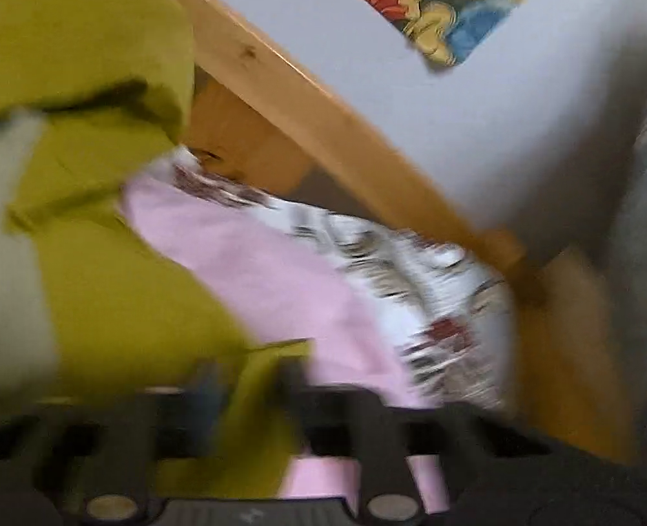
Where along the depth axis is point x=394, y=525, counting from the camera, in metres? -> Approx. 0.05 m.
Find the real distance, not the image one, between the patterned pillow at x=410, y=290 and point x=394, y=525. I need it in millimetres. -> Approx. 292 mm.
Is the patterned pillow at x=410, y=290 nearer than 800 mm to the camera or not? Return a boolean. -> True
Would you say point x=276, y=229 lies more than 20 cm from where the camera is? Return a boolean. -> True
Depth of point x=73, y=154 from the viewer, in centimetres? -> Approx. 23 cm.
